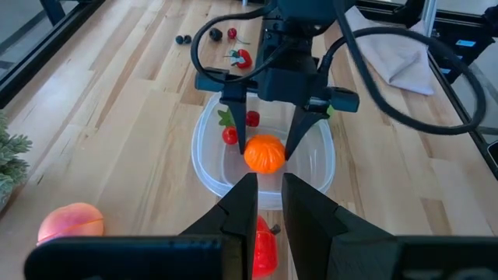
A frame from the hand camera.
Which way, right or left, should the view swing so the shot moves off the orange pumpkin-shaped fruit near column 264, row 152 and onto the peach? Left
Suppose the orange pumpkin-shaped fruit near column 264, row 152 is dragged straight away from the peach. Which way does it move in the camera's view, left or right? Right
